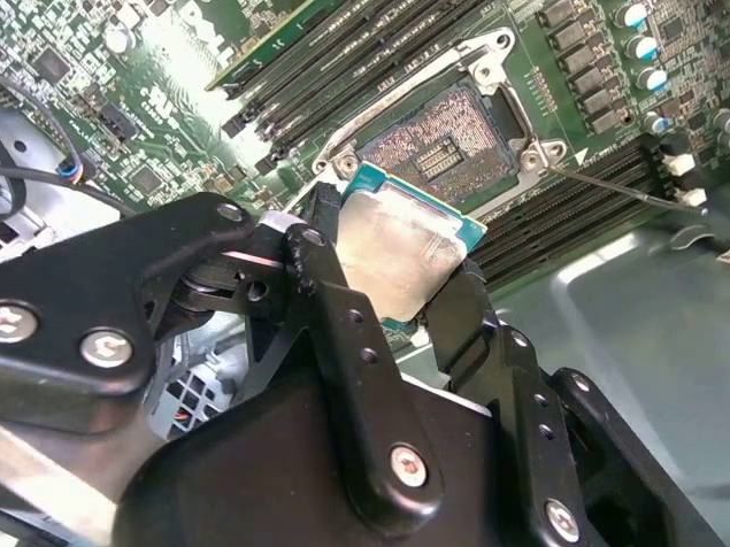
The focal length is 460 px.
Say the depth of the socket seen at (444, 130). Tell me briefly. 204mm.
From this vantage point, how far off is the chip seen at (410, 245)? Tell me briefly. 140mm, roughly.
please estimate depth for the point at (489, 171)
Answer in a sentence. The camera is 214mm from the point at (489, 171).
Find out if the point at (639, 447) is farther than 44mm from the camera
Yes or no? yes
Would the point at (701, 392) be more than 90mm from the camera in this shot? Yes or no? yes
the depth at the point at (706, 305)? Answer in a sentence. Its depth is about 187mm.
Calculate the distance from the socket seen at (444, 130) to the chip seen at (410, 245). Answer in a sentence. I'd say 87mm.
